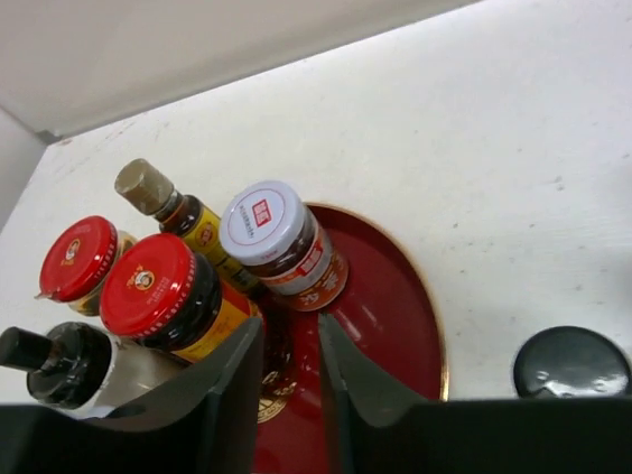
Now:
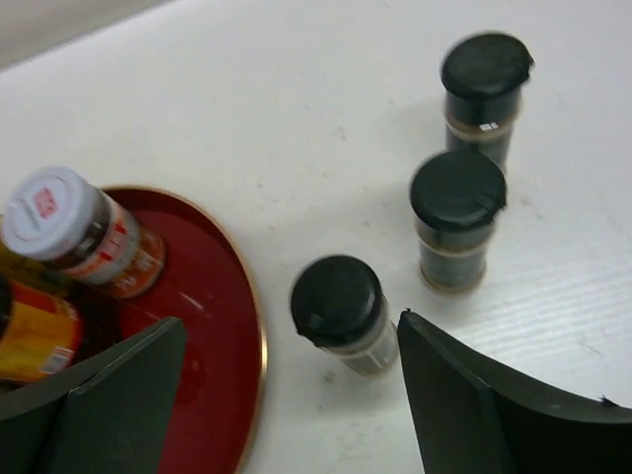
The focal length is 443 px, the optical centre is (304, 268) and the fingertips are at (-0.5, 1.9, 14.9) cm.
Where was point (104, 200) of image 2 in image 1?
[310, 217]
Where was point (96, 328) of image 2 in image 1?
[275, 336]
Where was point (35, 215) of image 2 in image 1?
[251, 223]
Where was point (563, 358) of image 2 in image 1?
out of view
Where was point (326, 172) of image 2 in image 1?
[534, 221]
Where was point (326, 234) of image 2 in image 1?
[527, 289]
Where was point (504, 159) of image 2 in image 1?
out of view
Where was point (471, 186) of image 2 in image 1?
out of view
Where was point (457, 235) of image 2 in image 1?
out of view
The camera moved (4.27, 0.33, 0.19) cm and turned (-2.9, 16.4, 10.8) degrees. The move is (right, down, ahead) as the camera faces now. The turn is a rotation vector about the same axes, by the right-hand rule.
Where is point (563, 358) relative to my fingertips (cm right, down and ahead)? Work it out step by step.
In image 1: out of view, so can't triangulate
Depth ≈ 24.9 cm
Right of the camera = (x - centre x) × depth / focal length = (563 - 304) × 24.9 / 443 = 14.6 cm
Down from the camera = (y - centre y) × depth / focal length = (358 - 268) × 24.9 / 443 = 5.1 cm
Offset = (right, down, depth) - fingertips = (14.6, 5.1, 24.9) - (-0.5, 1.9, 14.9) = (15.1, 3.2, 10.0) cm
Would the fingertips close on that exact spot? no
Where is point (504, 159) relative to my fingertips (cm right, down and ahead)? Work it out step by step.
In image 1: out of view, so can't triangulate
Depth ≈ 26.4 cm
Right of the camera ≈ 12.1 cm
Down from the camera ≈ -6.5 cm
Offset = (right, down, depth) - fingertips = (12.1, -6.5, 26.4) - (-0.5, 1.9, 14.9) = (12.6, -8.4, 11.5) cm
Would the fingertips close on that exact spot? no
